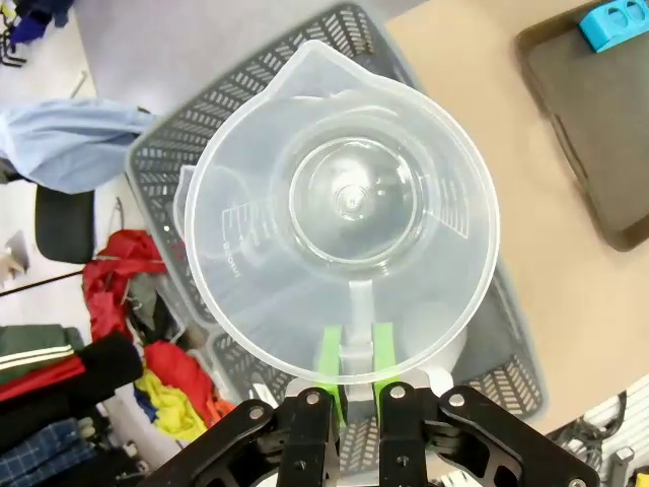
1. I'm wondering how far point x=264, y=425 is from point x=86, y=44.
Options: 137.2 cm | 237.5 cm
237.5 cm
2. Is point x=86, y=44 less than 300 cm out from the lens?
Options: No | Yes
Yes
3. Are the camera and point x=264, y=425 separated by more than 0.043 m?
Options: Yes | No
Yes
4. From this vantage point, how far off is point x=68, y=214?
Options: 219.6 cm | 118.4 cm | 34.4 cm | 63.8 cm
118.4 cm
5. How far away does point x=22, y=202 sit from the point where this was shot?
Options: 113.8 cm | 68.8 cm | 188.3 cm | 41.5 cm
188.3 cm
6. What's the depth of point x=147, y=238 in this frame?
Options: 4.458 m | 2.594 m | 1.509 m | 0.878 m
1.509 m
